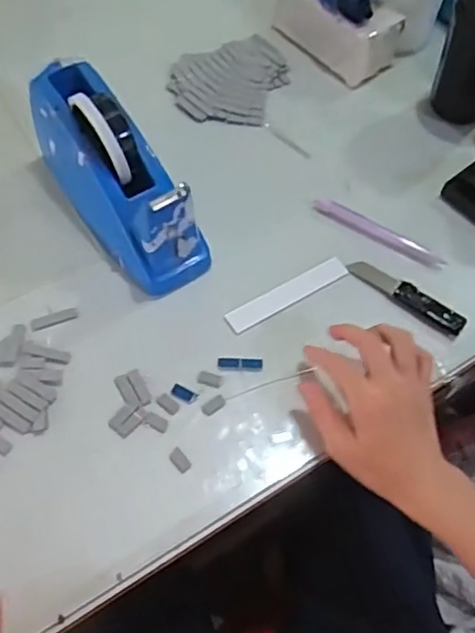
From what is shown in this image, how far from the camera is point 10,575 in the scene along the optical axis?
1.439ft

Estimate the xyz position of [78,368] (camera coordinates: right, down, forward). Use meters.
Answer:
(-0.135, 0.045, 0.519)

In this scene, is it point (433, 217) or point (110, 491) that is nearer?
point (110, 491)

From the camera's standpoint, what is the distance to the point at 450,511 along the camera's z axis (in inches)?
17.03

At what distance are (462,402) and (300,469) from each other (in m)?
0.670

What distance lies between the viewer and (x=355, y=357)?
47.8cm

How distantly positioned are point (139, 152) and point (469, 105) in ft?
1.214

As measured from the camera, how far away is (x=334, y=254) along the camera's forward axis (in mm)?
588

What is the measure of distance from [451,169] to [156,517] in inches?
18.10

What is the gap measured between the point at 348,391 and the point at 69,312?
0.849 ft

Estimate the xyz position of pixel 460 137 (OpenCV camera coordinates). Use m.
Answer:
(0.250, -0.200, 0.681)

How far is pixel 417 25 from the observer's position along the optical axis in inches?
27.88

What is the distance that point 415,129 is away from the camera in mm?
685

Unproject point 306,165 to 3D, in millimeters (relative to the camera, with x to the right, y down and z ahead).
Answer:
(74, -162, 654)

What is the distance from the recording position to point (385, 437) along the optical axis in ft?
1.467

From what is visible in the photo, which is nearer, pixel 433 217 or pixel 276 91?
pixel 433 217

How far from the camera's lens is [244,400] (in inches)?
20.12

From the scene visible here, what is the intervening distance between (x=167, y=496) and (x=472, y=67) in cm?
51.7

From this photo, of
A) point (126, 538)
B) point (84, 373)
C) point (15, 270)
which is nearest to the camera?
point (126, 538)

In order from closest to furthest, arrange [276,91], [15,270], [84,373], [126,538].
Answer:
[126,538] → [84,373] → [15,270] → [276,91]

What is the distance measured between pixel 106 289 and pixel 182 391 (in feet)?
0.409

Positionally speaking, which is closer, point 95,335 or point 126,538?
point 126,538

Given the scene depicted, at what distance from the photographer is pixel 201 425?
501 mm
